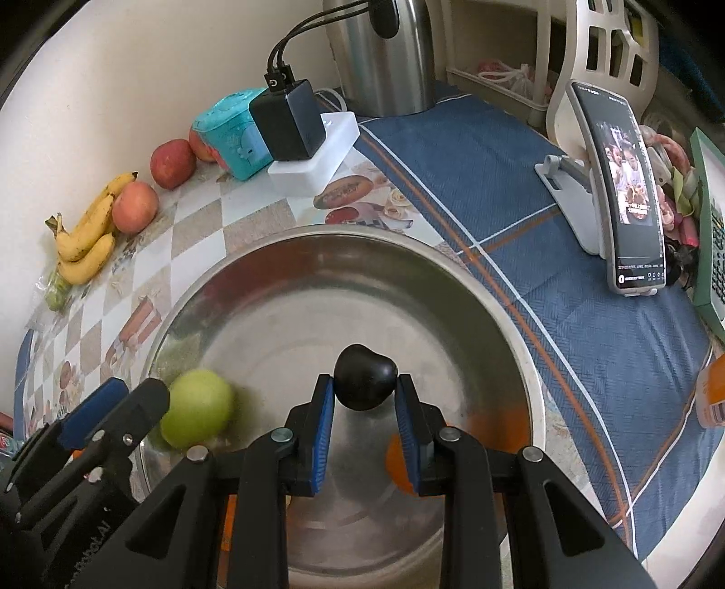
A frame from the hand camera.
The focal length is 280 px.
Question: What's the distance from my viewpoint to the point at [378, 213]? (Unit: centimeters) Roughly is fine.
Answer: About 20 centimeters from the camera.

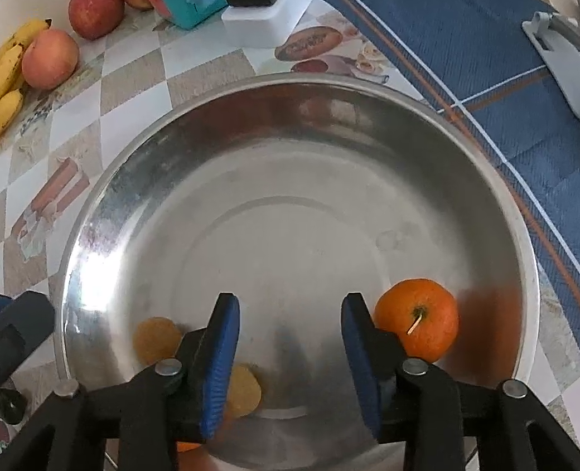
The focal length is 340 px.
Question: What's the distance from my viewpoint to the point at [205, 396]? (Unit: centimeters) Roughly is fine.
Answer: About 7 centimeters from the camera.

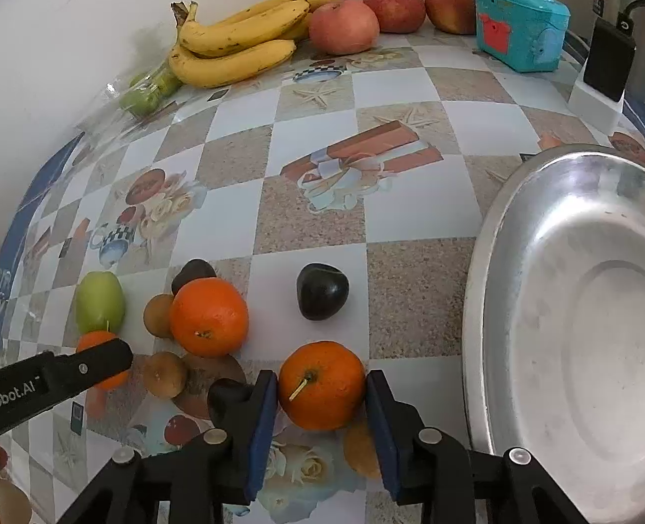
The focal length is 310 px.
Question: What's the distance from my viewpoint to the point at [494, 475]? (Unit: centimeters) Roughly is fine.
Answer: About 6 centimeters from the camera.

